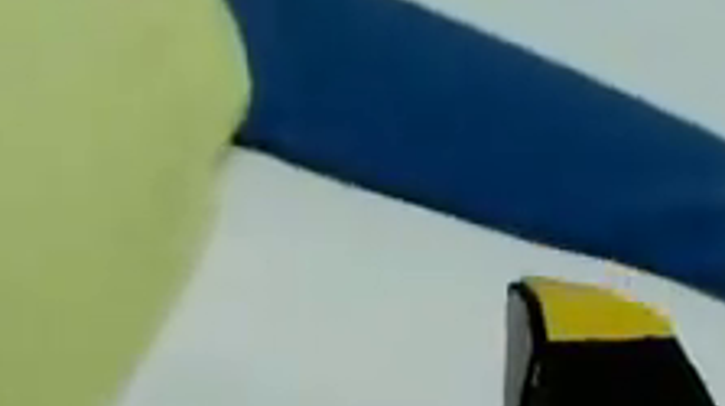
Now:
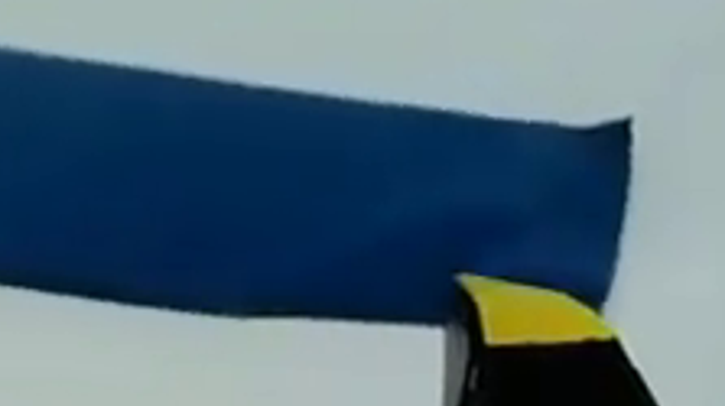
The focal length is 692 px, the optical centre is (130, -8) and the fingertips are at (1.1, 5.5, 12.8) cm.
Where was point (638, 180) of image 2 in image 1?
out of view
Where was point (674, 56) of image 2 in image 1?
out of view
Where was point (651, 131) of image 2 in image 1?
out of view
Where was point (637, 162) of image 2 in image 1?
out of view
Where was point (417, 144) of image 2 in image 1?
[679, 149]
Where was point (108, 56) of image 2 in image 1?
[424, 0]
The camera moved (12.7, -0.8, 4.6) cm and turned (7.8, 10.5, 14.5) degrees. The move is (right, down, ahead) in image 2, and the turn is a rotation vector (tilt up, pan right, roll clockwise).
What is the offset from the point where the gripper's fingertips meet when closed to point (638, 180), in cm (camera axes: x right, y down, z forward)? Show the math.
Same point in image 1: out of view, so can't triangulate
Depth ≈ 19.0 cm
Right of the camera ≈ 18.1 cm
Down from the camera ≈ 6.7 cm
Offset = (right, down, depth) - fingertips = (18.1, 6.7, 19.0) - (1.1, 5.5, 12.8) = (17.0, 1.2, 6.2) cm
Between the fingers? no
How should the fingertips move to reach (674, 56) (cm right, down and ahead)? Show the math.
Same point in image 1: out of view, so can't triangulate
Depth ≈ 22.2 cm
Right of the camera ≈ 22.7 cm
Down from the camera ≈ 2.7 cm
Offset = (right, down, depth) - fingertips = (22.7, 2.7, 22.2) - (1.1, 5.5, 12.8) = (21.6, -2.8, 9.4) cm
Between the fingers? no
